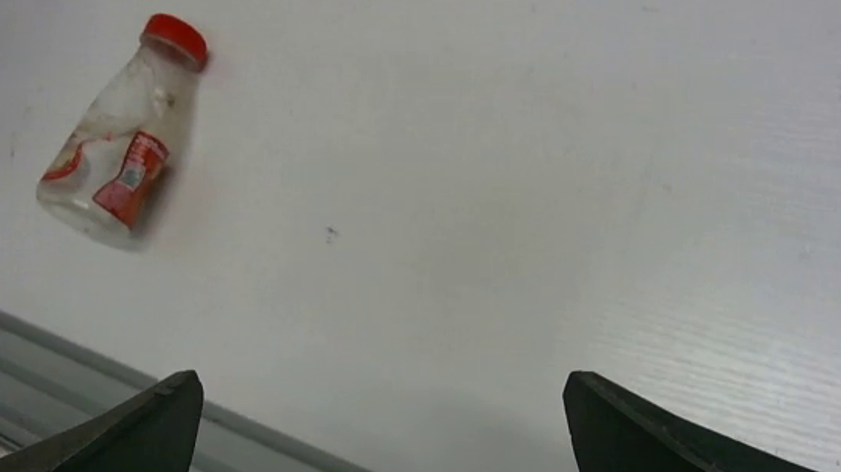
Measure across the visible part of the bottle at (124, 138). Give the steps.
Real span ≈ 14.8 cm
Endpoints: (76, 226), (188, 25)
Span in pixels = √((188 − 76)² + (226 − 25)²) = 230 px
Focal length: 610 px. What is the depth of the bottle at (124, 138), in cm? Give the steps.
Distance = focal length × real span / span in pixels = 610 × 14.8 / 230 = 39.3 cm
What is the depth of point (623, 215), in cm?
29.3
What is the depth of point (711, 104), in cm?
28.9
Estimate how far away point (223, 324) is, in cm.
36.3
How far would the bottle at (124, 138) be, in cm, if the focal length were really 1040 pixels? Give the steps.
Distance = focal length × real span / span in pixels = 1040 × 14.8 / 230 = 66.9 cm
